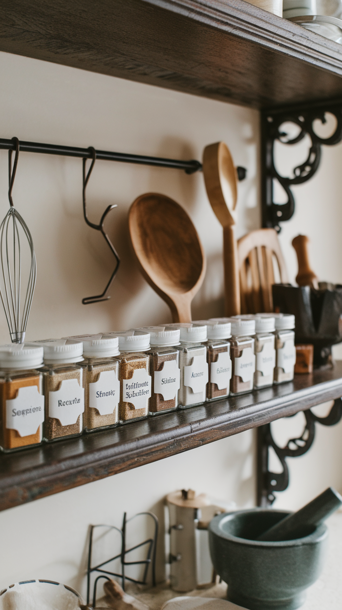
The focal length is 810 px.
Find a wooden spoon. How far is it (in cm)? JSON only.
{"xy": [225, 214], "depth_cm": 118.9}
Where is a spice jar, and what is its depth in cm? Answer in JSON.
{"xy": [62, 388], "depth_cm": 85.7}
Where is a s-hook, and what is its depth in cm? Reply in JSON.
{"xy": [97, 228], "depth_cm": 104.2}
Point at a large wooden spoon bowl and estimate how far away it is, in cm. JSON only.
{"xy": [167, 251], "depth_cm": 113.5}
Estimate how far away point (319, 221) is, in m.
1.584
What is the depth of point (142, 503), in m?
1.177
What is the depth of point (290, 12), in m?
1.042
